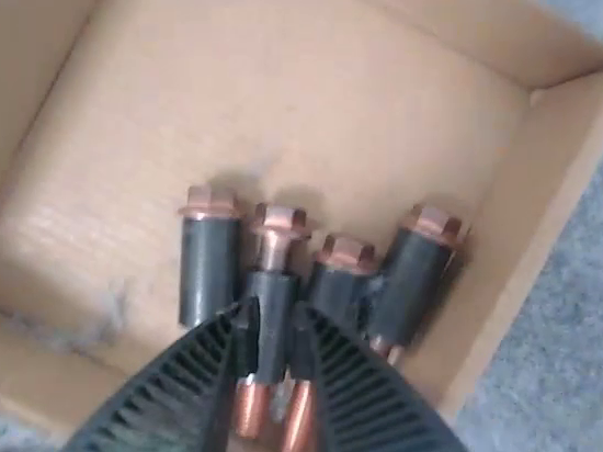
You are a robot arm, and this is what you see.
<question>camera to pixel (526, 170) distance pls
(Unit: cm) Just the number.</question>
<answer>14.7</answer>
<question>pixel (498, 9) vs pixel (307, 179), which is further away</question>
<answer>pixel (307, 179)</answer>
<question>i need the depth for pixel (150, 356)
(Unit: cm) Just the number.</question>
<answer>16.5</answer>
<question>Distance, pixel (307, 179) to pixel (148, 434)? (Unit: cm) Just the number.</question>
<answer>10.2</answer>
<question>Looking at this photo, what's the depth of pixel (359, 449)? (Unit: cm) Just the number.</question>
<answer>8.1</answer>
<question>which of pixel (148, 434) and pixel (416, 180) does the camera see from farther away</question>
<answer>pixel (416, 180)</answer>
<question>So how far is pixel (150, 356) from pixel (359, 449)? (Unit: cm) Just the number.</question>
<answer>10.3</answer>
